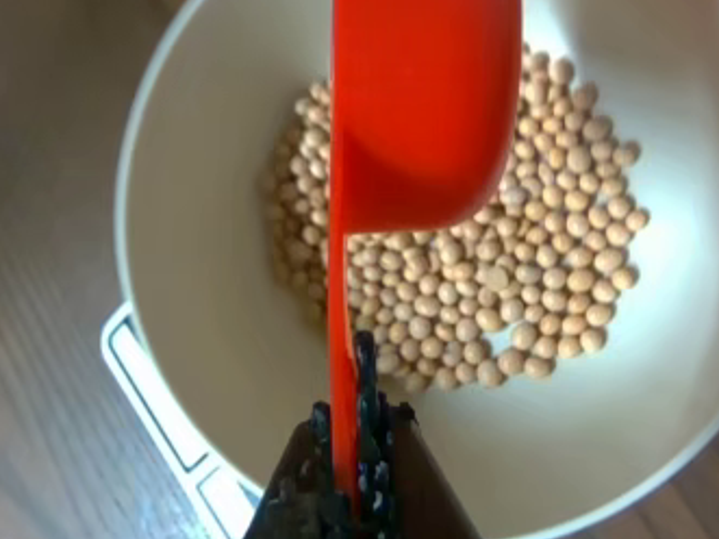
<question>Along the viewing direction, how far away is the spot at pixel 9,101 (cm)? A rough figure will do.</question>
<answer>35 centimeters</answer>
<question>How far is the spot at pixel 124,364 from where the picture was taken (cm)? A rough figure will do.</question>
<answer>30 centimeters</answer>
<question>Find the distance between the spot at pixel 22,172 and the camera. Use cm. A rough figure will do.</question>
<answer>34 centimeters</answer>
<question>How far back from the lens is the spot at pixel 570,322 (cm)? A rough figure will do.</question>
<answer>21 centimeters</answer>
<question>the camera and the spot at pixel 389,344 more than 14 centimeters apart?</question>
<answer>yes</answer>
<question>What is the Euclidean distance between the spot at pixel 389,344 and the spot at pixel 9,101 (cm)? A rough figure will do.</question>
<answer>25 centimeters</answer>
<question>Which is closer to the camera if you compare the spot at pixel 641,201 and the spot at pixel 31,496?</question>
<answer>the spot at pixel 641,201</answer>
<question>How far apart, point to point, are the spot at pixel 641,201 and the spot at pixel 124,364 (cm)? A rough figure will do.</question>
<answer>21 centimeters</answer>
